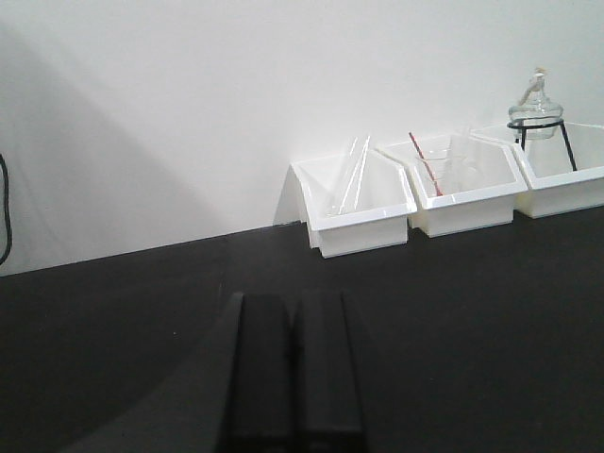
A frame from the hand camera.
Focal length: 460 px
I want to know how far point (173, 68) is from point (382, 231). Give it in cm.
44.6 cm

ok so point (382, 231) and point (361, 82), which one is further away from the camera in this shot
Point (361, 82)

Give me the depth of point (93, 360). Give it in cm.
53.0 cm

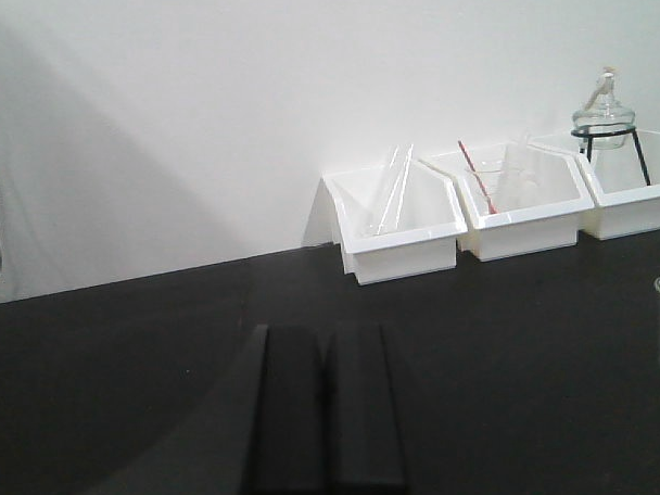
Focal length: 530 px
I want to know how far point (344, 46) is from point (555, 451). Give it in cm.
62.8 cm

ok so point (457, 108) and point (400, 252), which one is further away from the camera in this shot
Point (457, 108)

Give me the depth of point (17, 389). Give it in cm.
58.4 cm

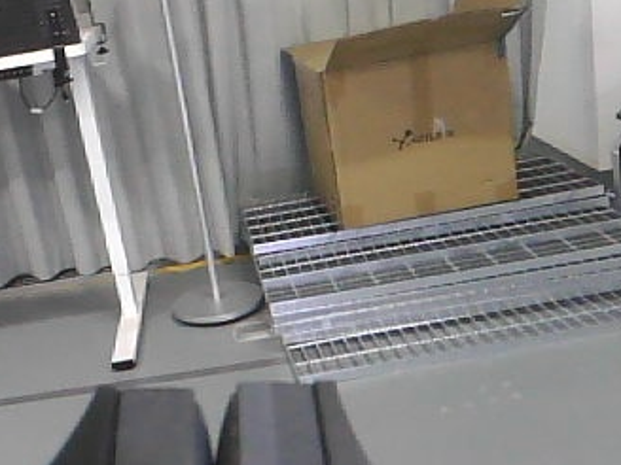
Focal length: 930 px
I want to know how far point (61, 63) is from point (298, 320). Give it in cm.
86.0 cm

ok so point (298, 320) and point (186, 201), which one is further away from the camera in this shot
Point (186, 201)

Give me the depth of point (158, 360). Give it in cm.
244.3 cm

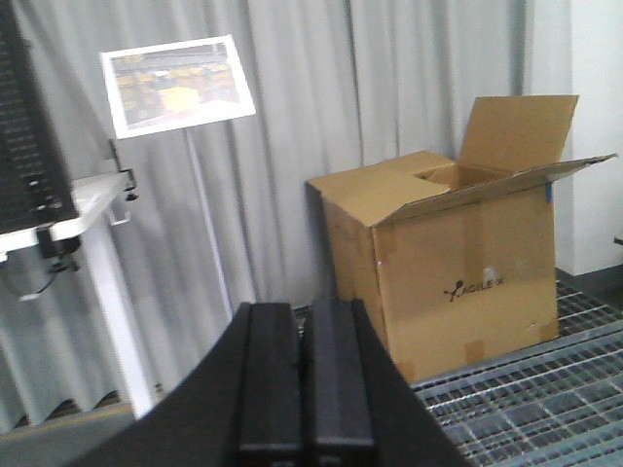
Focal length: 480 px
I want to know how far point (368, 182) is from point (495, 150). Give it in cm.
39.0 cm

Give me the depth of point (583, 294). Give it in cm.
154.5 cm

